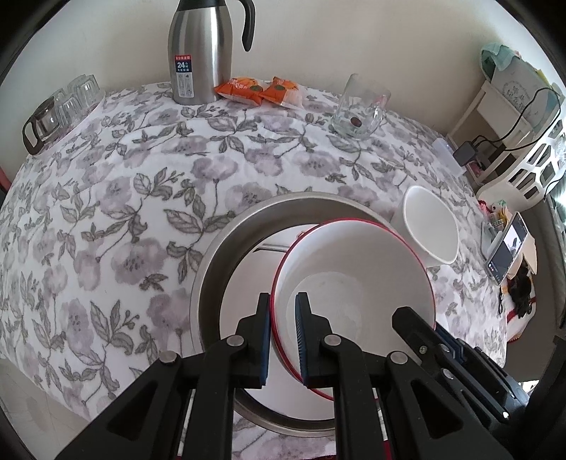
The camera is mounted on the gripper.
pixel (327, 326)–pixel (297, 382) distance (cm): 9.5
pixel (382, 257) to pixel (396, 328) straight line (cm): 5.3
pixel (297, 382) z distance from camera (cm): 14.6
distant one of pixel (327, 326), pixel (382, 257): pixel (382, 257)
range to pixel (240, 231) (cm): 19.0
point-to-point distance pixel (420, 335)–pixel (240, 231) (cm): 16.4
pixel (256, 238) depth (cm): 19.3
pixel (420, 335) camera range (cm): 10.4
